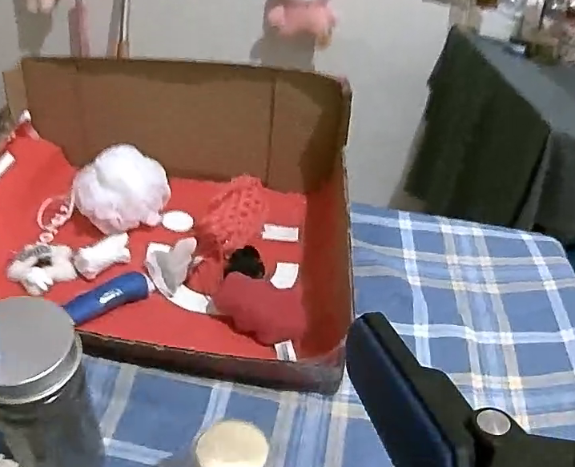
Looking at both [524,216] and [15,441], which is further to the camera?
[524,216]

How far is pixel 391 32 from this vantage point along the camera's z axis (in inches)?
50.95

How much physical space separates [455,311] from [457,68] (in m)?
0.95

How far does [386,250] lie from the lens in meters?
0.49

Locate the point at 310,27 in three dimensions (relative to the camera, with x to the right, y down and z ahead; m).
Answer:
(0.077, -0.527, 1.211)

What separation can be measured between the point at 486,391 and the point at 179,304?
26.0cm

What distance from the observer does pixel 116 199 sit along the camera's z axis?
1.398 ft

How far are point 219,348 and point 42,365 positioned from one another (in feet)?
0.61

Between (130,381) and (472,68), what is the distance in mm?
1067

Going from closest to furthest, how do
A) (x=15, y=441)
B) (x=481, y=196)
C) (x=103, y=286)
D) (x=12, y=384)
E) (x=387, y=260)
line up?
(x=12, y=384) < (x=15, y=441) < (x=103, y=286) < (x=387, y=260) < (x=481, y=196)

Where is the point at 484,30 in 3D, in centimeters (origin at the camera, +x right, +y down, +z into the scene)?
(55.8, -51.7, 118.4)

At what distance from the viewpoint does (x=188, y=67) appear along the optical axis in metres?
0.47

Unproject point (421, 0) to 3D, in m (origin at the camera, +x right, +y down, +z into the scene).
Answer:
(0.402, -0.620, 1.232)

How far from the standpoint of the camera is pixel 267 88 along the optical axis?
47.7cm

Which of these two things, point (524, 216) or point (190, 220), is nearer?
point (190, 220)

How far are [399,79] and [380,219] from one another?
98.0 cm

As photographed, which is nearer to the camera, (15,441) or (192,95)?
(15,441)

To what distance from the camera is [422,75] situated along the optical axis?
1367 millimetres

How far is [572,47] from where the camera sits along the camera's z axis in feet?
3.50

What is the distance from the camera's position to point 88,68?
1.529ft

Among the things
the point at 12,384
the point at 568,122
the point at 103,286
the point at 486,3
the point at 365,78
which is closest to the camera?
the point at 12,384

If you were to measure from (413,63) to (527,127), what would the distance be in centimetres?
62.2

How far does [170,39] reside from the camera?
1.33m
